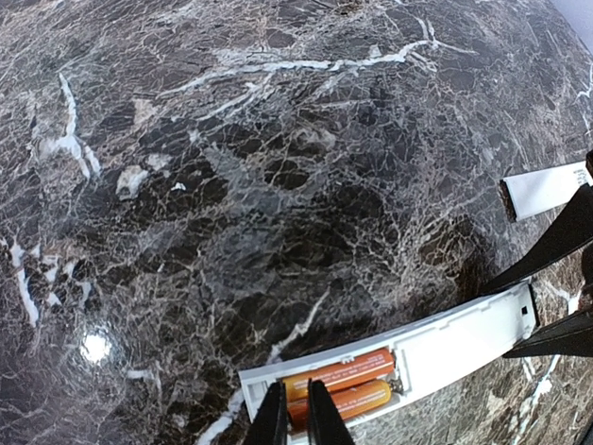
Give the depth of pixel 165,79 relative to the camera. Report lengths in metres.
Roughly 0.143 m
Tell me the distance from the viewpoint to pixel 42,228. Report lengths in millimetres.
Roughly 114 mm
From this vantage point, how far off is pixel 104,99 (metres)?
Roughly 0.134 m
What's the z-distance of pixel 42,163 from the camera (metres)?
Roughly 0.120 m
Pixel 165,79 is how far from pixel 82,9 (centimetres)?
Roughly 9.3 cm
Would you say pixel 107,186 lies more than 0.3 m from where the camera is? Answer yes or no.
No
